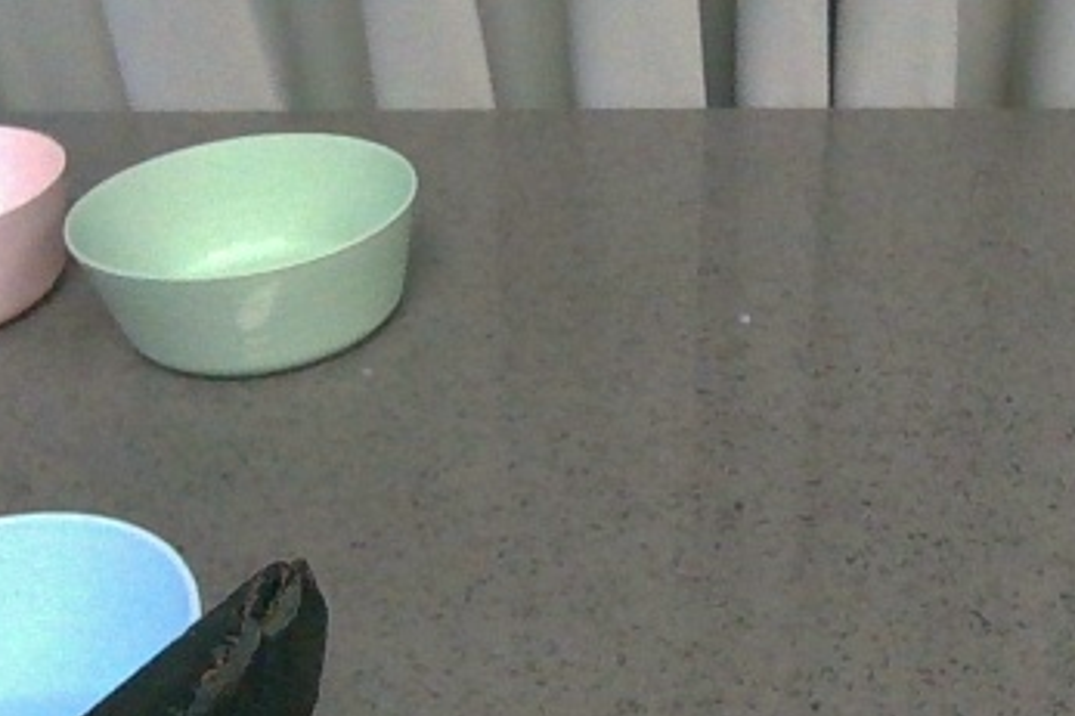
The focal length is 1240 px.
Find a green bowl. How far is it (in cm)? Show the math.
Position in the image: (212, 296)
Opposite edges: (72, 254), (407, 254)
Apparent size = 407 - 72 = 335 px
Physical size: about 10.9 cm
Distance = focal length * physical size / apparent size = 1240 * 10.9 / 335 = 40.3 cm
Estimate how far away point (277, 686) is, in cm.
9.1
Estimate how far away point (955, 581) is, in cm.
32.3
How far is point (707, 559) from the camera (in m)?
0.33
